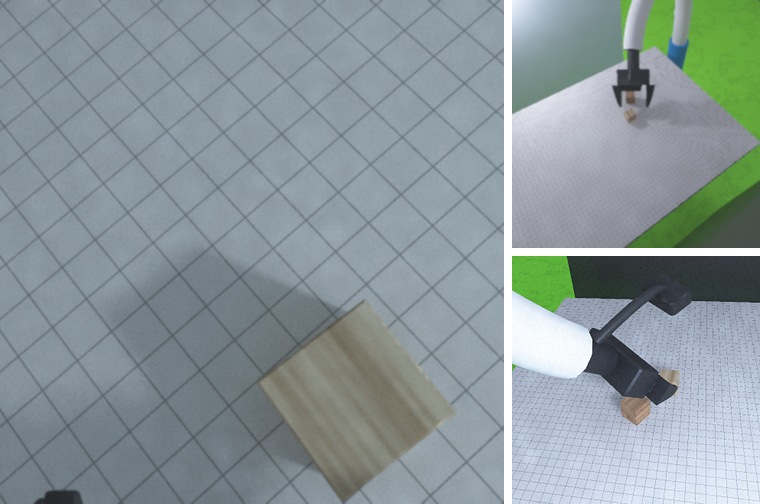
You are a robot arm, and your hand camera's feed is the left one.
The forward distance from the fingertips along the approach axis to the cube at 355,399 is 2.1 cm.
To line up with the cube at 355,399, the gripper must shift right.
